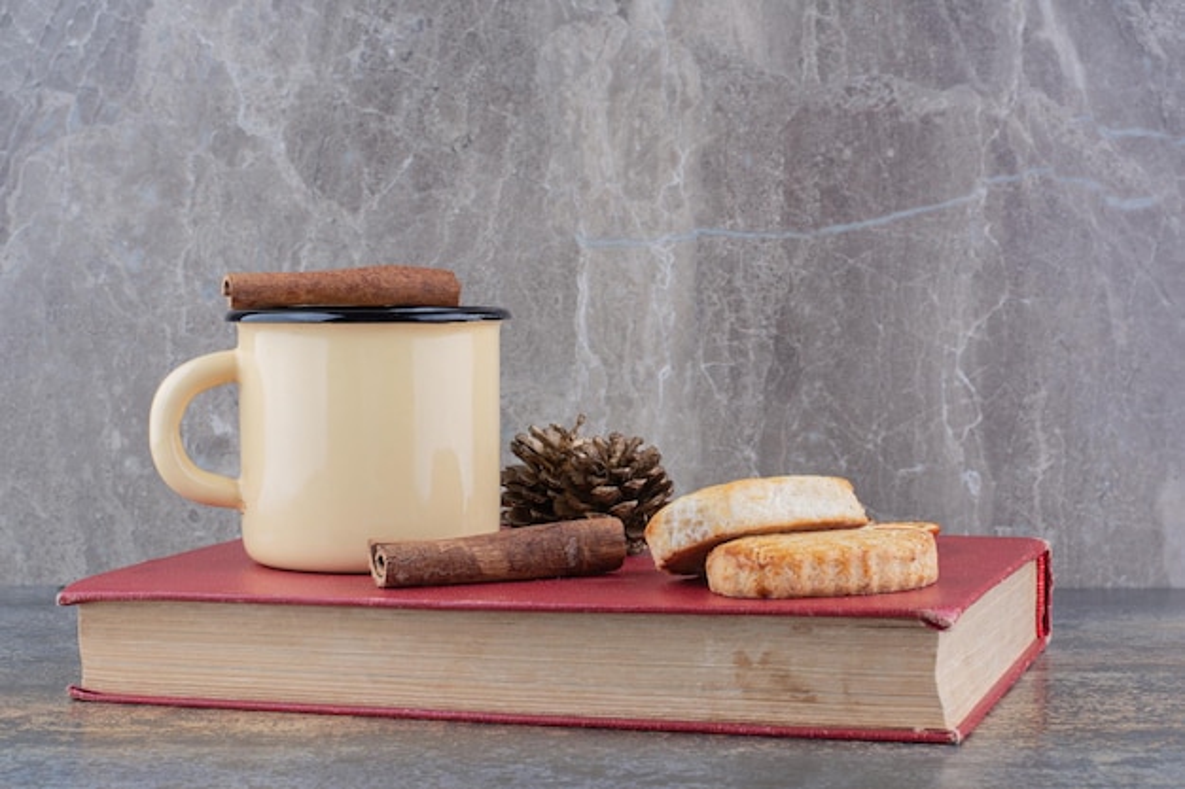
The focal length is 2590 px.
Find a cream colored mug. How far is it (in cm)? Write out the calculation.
Position in the image: (347, 428)
Edges: (154, 455), (498, 409)
Span in pixels = √((498 - 154)² + (455 - 409)²) = 347 px
Actual span ≈ 11.0 cm
Depth = focal length × actual span / span in pixels = 2590 × 11.0 / 347 = 82.1 cm
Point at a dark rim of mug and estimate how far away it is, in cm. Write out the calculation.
Position in the image: (368, 315)
Edges: (228, 315), (508, 315)
Span in pixels = 508 - 228 = 280 px
Actual span ≈ 8.8 cm
Depth = focal length × actual span / span in pixels = 2590 × 8.8 / 280 = 81.4 cm
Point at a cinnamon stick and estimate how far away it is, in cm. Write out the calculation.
Position in the image: (502, 555)
Edges: (371, 568), (623, 543)
Span in pixels = √((623 - 371)² + (568 - 543)²) = 253 px
Actual span ≈ 7.8 cm
Depth = focal length × actual span / span in pixels = 2590 × 7.8 / 253 = 79.8 cm
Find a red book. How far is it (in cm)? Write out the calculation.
Position in the image: (566, 649)
Edges: (82, 642), (1036, 649)
Span in pixels = √((1036 - 82)² + (649 - 642)²) = 954 px
Actual span ≈ 28.4 cm
Depth = focal length × actual span / span in pixels = 2590 × 28.4 / 954 = 77.1 cm
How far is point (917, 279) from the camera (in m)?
1.115
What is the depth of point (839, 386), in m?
1.116
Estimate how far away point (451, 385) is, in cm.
83.0
